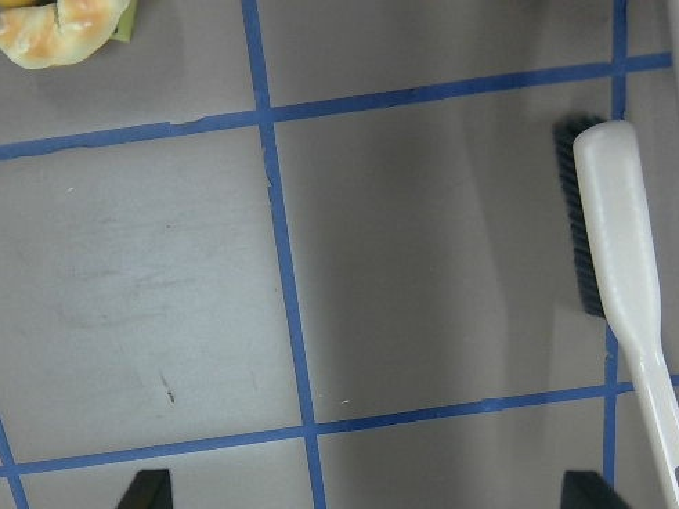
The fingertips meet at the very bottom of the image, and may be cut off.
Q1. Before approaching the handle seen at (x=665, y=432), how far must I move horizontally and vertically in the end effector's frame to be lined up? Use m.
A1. Shift 0.217m right and 0.087m down.

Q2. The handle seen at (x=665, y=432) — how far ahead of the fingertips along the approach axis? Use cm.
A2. I'd say 27.1cm.

